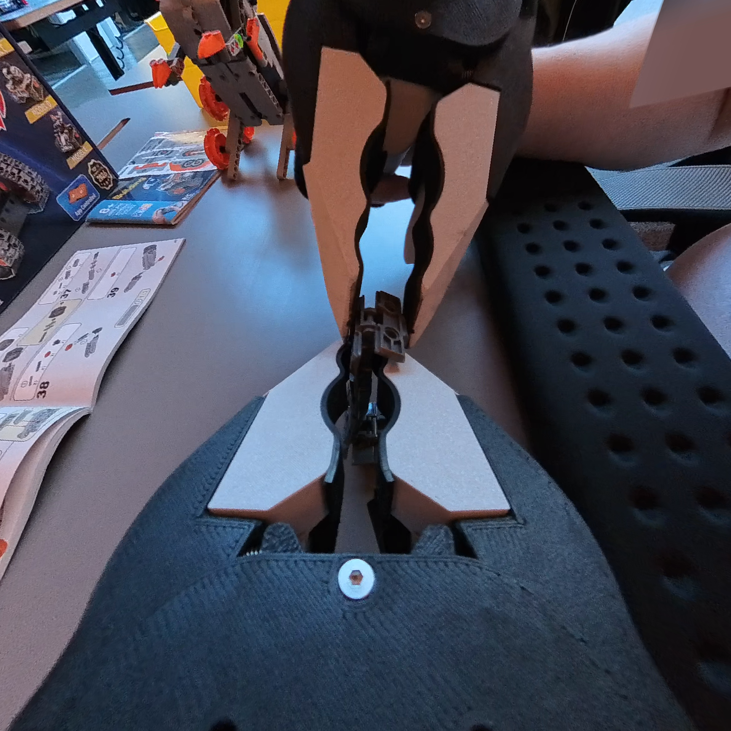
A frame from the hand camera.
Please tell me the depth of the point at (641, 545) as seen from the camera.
11.3cm

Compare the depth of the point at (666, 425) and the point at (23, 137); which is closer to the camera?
The point at (666, 425)

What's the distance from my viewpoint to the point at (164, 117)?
51.0cm

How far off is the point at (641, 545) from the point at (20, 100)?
57.1cm

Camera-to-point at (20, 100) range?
29.6cm

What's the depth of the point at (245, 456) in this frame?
7.6cm

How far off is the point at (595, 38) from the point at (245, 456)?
32.0cm

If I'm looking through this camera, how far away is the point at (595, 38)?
19.9cm

